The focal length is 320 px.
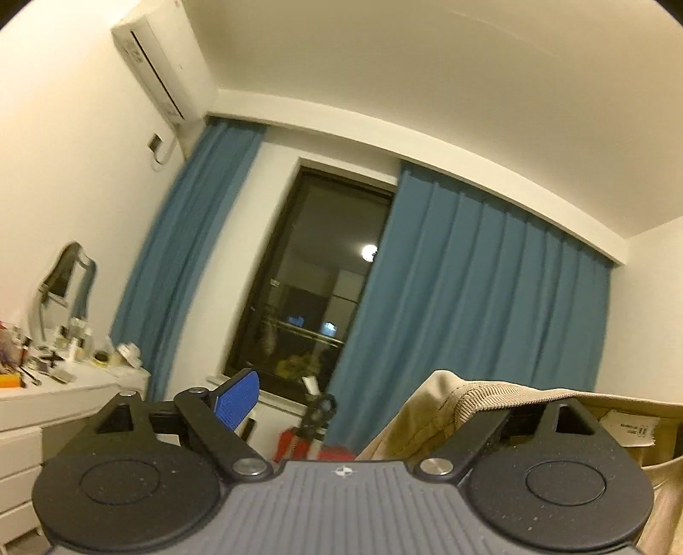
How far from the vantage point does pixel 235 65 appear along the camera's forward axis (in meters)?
1.45

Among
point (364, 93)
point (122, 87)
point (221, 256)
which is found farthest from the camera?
point (221, 256)

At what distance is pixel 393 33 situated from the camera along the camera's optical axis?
3.413ft

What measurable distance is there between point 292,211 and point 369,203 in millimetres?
502

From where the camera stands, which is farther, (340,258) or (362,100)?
(340,258)

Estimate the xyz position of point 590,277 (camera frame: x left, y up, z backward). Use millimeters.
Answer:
(-1710, 162, -1759)

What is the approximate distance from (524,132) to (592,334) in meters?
1.39

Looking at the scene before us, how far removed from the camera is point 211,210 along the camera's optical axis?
1.75m

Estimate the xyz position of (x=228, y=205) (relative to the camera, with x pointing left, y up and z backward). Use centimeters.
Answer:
(71.2, 57.2, -178.3)

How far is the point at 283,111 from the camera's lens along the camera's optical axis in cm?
170.3

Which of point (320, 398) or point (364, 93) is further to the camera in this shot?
point (364, 93)

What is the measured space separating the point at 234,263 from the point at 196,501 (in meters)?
1.88

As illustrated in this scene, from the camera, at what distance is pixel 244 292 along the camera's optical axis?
1799 mm

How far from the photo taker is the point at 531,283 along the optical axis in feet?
5.69

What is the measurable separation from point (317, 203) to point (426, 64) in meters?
1.12

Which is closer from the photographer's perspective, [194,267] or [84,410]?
[84,410]

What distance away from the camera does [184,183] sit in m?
1.73

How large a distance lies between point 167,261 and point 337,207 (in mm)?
1120

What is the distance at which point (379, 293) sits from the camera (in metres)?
1.68

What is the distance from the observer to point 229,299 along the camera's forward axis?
1.77 m

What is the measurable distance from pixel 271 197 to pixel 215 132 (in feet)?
2.11

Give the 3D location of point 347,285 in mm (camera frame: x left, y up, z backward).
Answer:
(-9, 91, -1944)

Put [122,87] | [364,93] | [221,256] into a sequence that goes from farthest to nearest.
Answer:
[221,256]
[364,93]
[122,87]
